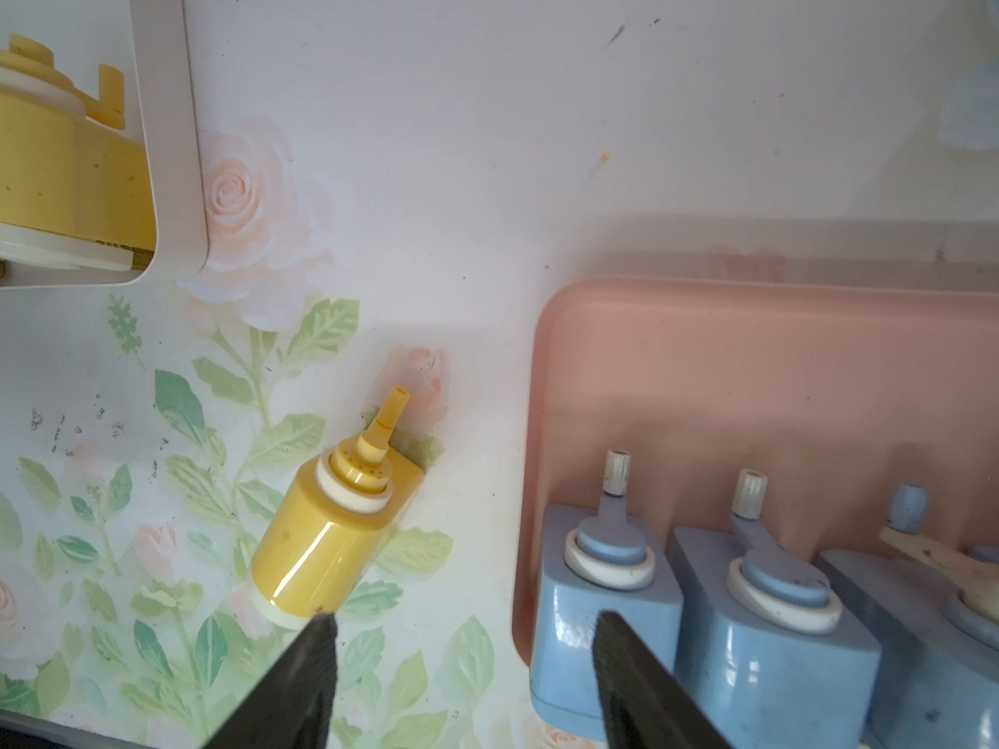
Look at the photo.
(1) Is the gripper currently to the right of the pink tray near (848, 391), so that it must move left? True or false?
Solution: false
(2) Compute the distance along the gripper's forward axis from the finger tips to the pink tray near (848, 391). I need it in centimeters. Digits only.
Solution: 12
